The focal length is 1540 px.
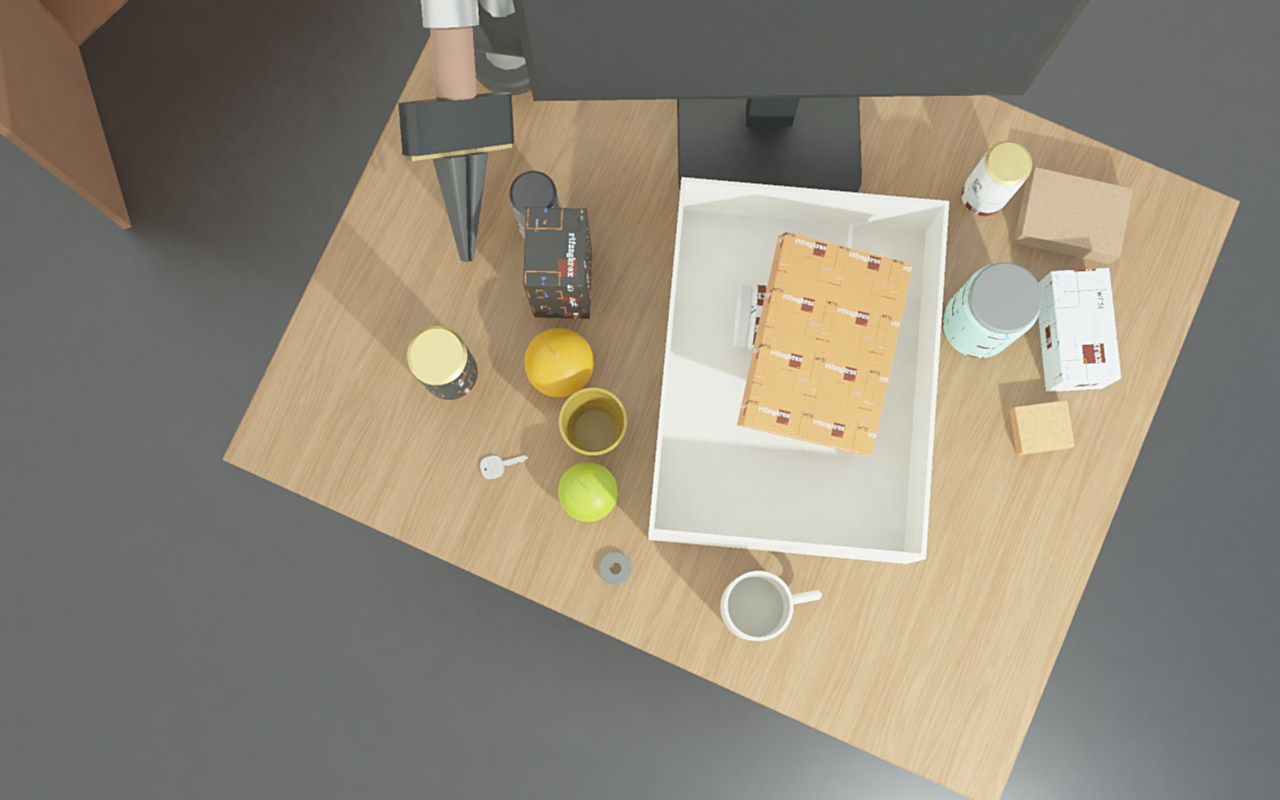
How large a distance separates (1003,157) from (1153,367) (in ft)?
1.06

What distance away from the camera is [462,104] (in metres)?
1.68

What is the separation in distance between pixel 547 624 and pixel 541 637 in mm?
24

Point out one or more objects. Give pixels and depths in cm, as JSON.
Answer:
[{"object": "key", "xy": [497, 466], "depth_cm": 180.0}]

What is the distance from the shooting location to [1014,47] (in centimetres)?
158.3

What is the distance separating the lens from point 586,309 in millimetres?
1776

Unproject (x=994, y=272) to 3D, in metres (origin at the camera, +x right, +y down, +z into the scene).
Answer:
(0.388, -0.140, 1.687)

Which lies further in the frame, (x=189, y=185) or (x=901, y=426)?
(x=189, y=185)

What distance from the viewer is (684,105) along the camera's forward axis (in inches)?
73.17

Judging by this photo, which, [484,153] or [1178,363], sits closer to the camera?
[484,153]

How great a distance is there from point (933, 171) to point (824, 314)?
274mm

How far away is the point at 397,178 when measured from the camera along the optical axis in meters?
1.86

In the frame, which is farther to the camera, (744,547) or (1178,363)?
(1178,363)

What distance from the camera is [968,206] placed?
1836 mm

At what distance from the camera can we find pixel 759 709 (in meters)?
2.62

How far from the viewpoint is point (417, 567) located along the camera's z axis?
2.65 m

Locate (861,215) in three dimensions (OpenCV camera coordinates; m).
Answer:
(0.258, -0.215, 1.798)

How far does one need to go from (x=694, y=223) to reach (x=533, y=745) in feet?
3.71
